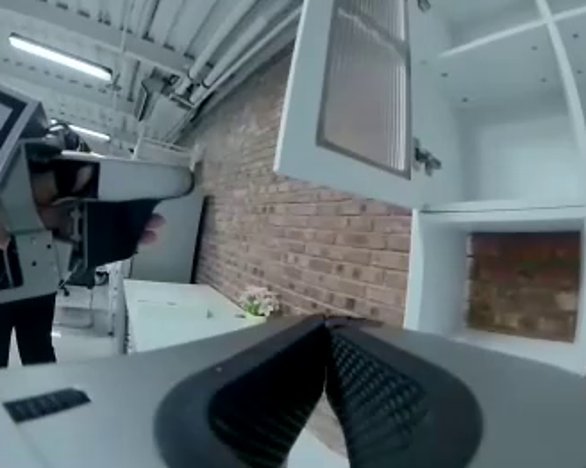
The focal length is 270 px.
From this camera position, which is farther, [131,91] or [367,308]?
[131,91]

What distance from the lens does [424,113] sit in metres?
0.46

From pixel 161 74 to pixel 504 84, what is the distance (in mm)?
3612

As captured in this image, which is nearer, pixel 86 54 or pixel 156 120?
pixel 86 54

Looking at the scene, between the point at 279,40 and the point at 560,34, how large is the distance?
6.134ft

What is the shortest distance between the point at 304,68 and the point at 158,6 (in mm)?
2516

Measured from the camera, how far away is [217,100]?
2719 mm

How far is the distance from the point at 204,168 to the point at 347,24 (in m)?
2.47

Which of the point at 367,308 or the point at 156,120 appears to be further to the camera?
the point at 156,120

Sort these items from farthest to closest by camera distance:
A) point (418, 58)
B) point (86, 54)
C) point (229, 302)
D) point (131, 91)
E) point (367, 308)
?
point (131, 91) → point (86, 54) → point (229, 302) → point (367, 308) → point (418, 58)

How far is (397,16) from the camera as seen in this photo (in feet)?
1.37

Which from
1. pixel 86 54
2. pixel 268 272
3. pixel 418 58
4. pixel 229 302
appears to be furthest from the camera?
pixel 86 54

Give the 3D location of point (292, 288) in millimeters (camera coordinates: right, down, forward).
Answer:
(-6, 252, 1259)

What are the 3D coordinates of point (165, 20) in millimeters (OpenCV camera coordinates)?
(-1243, -1876, 1895)

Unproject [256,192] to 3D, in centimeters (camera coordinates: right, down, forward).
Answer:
(-22.8, -25.4, 164.4)

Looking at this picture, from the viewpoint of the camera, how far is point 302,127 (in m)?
0.31

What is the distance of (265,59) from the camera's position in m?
1.88

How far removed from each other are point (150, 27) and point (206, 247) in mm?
2167

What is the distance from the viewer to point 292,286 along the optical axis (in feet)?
4.14

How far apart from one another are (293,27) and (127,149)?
5036 millimetres

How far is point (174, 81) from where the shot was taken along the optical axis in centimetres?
288.8

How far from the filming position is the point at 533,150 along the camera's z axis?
0.46 metres

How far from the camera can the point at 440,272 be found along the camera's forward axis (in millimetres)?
492
